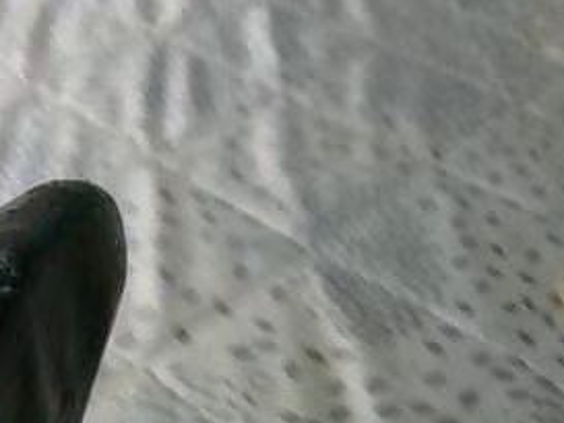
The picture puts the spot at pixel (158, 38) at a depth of 52.6 centimetres.
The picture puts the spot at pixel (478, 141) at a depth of 45.9 centimetres.
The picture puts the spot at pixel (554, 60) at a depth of 54.9 centimetres.
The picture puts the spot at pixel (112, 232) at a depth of 10.3 centimetres.
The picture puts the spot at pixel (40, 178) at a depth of 40.0 centimetres.
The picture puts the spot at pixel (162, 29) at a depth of 53.4 centimetres.
